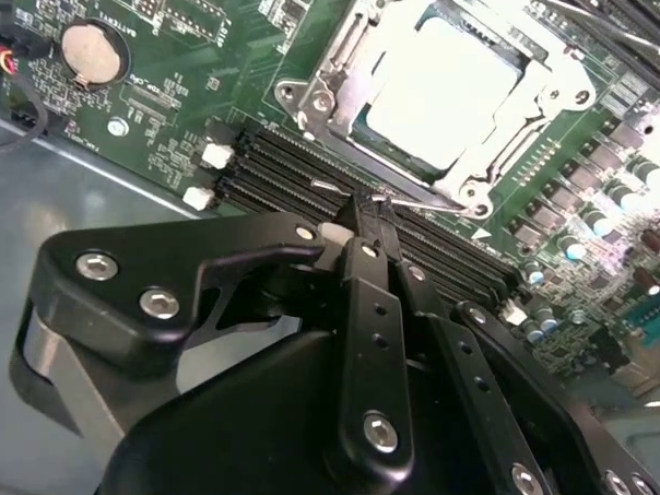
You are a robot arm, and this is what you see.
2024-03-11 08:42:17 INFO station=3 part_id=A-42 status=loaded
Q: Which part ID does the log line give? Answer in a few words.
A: A-42
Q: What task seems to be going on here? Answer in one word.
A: Assembly
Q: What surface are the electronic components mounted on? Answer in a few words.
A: A green circuit board
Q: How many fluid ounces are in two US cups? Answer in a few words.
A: 16 fluid ounces
Q: Of the thin lever near (x=425, y=202) and point (x=517, y=327), which sits deeper in the scene?
A: Point (x=517, y=327)
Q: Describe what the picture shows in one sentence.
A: A black robotic gripper reaches toward a green circuit board with a processor in a metal socket, a row of black memory slots and a round coin battery.
